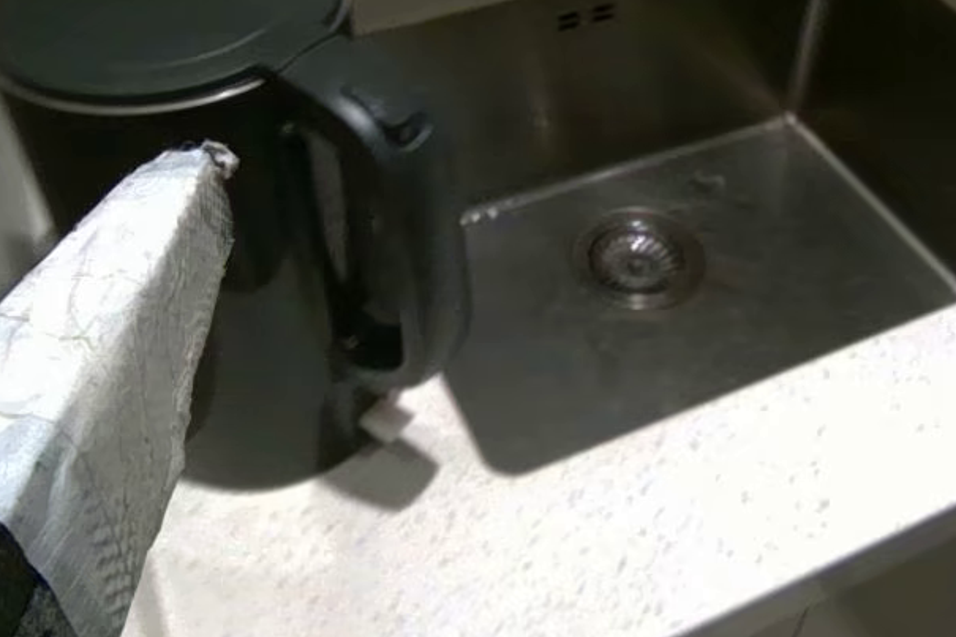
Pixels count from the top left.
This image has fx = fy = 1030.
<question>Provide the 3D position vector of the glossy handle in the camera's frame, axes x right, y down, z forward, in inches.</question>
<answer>(-1.8, 1.3, 15.1)</answer>
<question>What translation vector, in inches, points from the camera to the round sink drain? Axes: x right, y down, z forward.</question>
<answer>(3.7, 0.5, 35.8)</answer>
